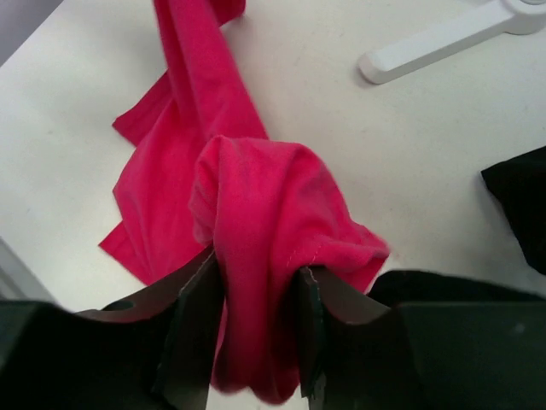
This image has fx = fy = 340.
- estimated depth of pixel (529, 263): 246mm
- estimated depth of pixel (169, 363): 70mm
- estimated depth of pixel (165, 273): 330mm
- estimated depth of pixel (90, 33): 465mm
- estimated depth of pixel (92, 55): 453mm
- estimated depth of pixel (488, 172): 304mm
